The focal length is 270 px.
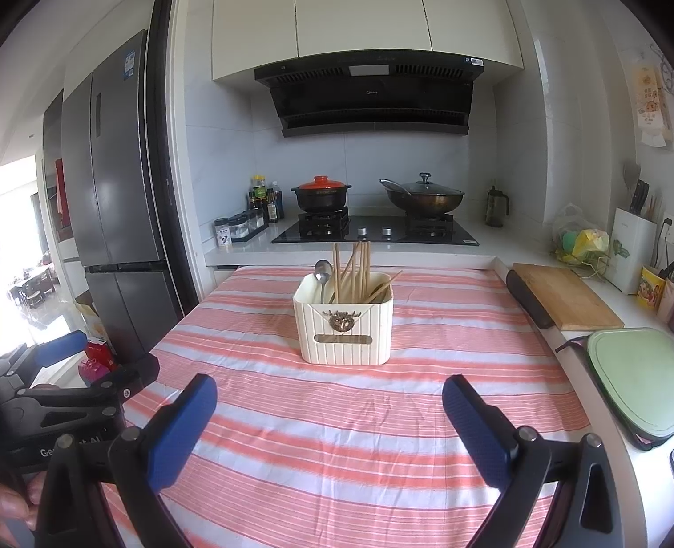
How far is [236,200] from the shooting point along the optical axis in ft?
3.896

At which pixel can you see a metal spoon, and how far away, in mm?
[323, 276], 526 mm

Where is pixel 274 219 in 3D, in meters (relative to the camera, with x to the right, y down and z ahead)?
(-0.312, -0.279, 1.339)

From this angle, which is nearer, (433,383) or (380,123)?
(433,383)

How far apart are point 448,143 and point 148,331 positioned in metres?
1.774

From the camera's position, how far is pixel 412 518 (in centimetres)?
20.5

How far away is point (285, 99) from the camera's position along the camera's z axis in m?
1.042

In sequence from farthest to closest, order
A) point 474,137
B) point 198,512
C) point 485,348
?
point 474,137 → point 485,348 → point 198,512

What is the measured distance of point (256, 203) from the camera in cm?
127.9

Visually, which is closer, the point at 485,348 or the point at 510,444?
the point at 510,444

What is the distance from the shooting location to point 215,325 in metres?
0.597

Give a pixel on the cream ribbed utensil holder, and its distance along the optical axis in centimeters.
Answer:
(345, 329), 43.3 centimeters

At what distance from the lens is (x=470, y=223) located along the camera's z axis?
1.185 metres

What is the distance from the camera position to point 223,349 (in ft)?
1.675

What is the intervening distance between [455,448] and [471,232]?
94.0 cm

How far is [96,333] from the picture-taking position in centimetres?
138.0

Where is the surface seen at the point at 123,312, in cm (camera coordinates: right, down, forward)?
(-114.0, 18.2, 112.8)

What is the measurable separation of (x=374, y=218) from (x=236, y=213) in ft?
2.122

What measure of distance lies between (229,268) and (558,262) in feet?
3.949
